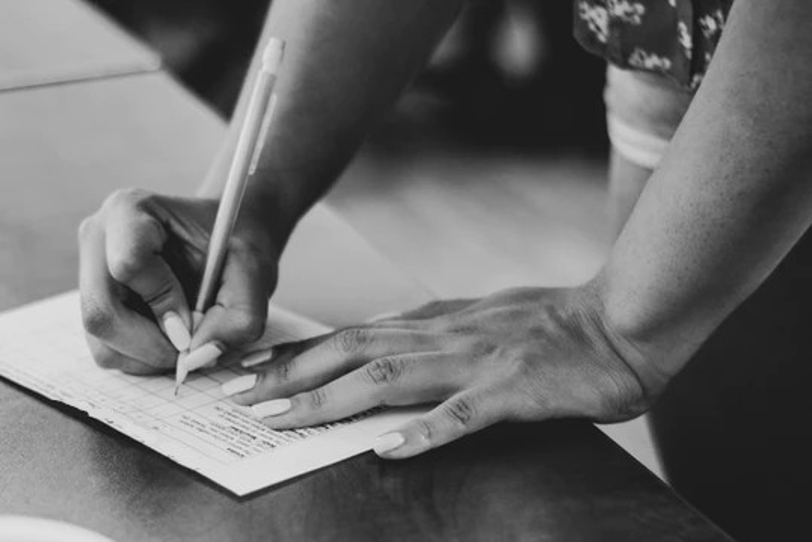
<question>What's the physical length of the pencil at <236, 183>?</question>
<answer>14.0 cm</answer>
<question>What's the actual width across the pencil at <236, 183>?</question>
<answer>0.7 cm</answer>
